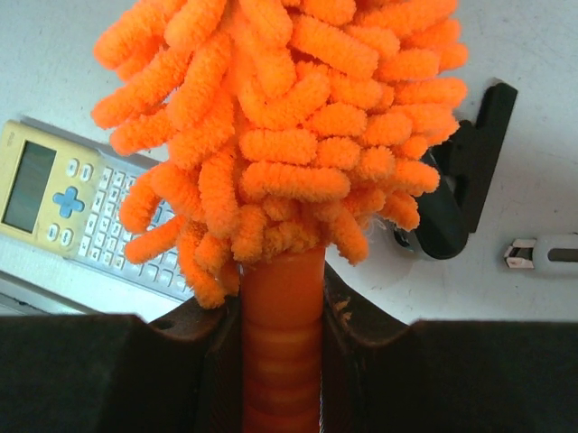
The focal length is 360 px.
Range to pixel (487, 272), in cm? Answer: 25.1 centimetres.
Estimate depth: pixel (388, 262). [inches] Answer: 9.9 inches.
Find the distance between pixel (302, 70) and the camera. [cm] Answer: 7.6 centimetres.
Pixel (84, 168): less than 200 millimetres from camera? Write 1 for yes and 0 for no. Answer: 0
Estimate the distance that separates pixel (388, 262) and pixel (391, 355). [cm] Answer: 21.8 centimetres.
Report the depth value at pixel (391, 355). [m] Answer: 0.043 metres.
